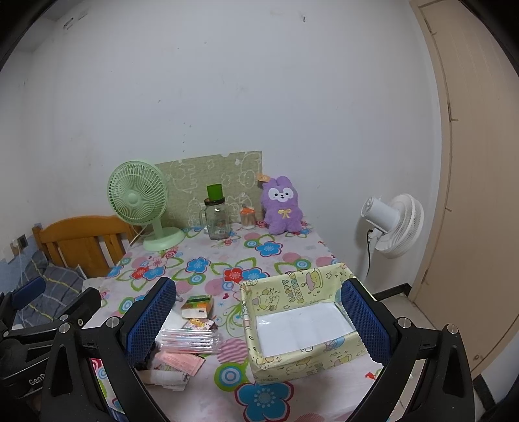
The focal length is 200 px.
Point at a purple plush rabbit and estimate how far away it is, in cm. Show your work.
Position in the image: (283, 206)
Edge pixels: (263, 209), (298, 203)
Span in the image = √((298 - 263)² + (209 - 203)²) = 36 px
Real span ≈ 12.7 cm
Distance from the camera = focal length · real span / span in the image = 200 · 12.7 / 36 = 70.6 cm
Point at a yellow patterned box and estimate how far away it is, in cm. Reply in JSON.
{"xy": [301, 321], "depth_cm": 33.3}
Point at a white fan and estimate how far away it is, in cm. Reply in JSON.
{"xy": [393, 221], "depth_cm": 67.0}
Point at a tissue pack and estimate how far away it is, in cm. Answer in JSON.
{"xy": [198, 306], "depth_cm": 34.0}
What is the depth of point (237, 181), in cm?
76.5
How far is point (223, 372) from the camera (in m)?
0.252
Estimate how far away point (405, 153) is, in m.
0.758
